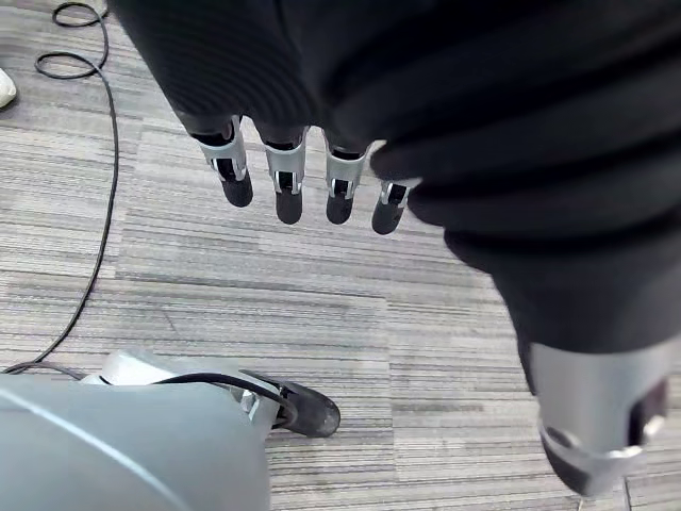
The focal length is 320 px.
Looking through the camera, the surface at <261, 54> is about 0.065 meters away.
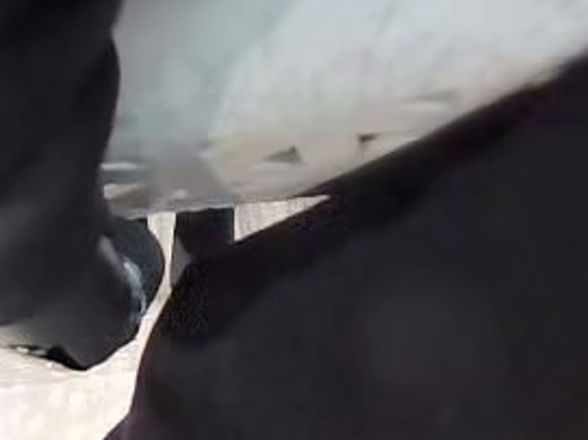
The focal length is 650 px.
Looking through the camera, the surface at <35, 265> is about 0.074 meters away.
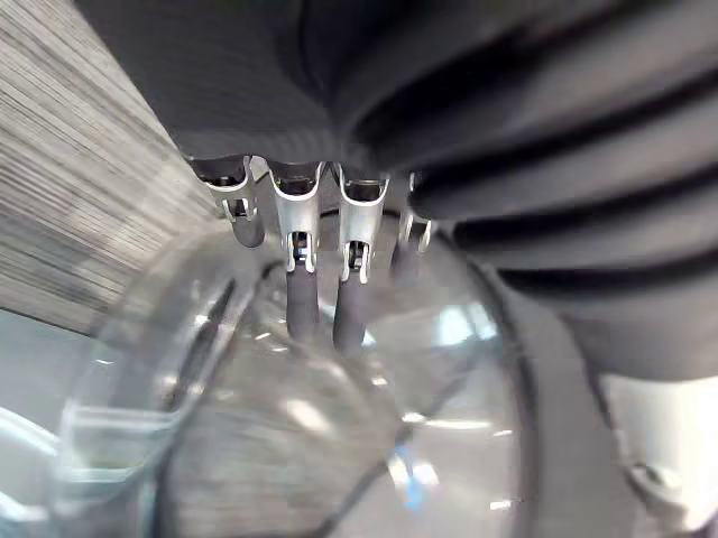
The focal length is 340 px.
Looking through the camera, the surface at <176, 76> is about 0.065 meters away.
